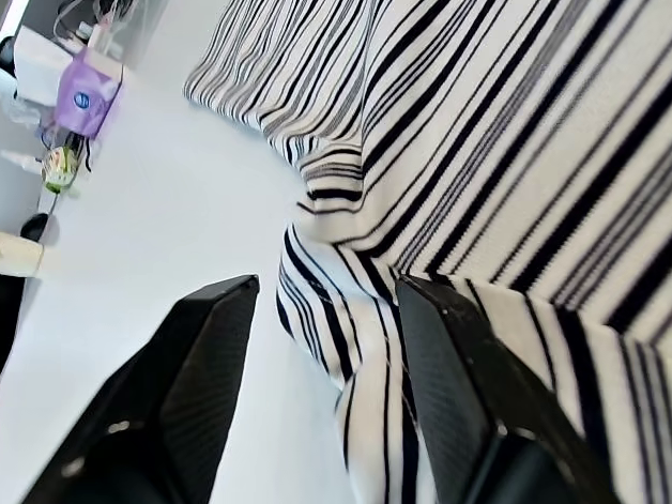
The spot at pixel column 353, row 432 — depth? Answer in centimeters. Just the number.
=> 10.1
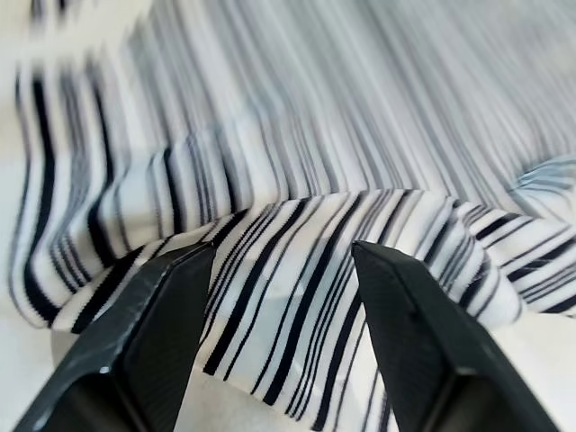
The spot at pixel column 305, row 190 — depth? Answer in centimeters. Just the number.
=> 12.5
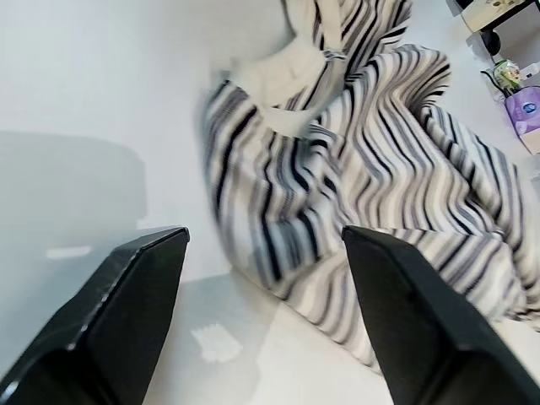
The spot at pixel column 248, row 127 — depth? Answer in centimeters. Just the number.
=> 13.6
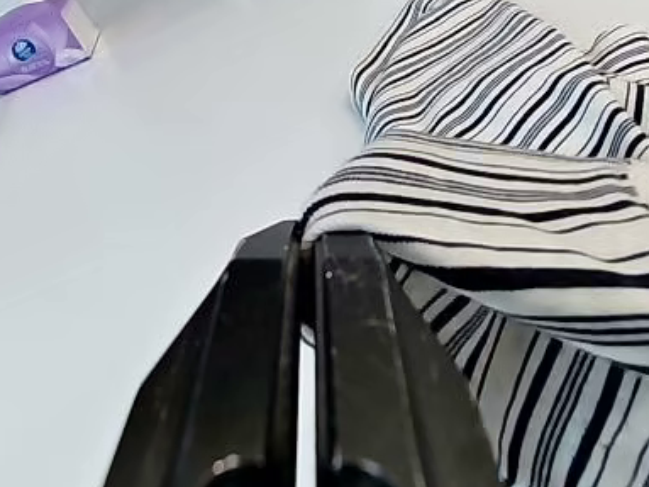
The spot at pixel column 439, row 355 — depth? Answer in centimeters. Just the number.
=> 6.4
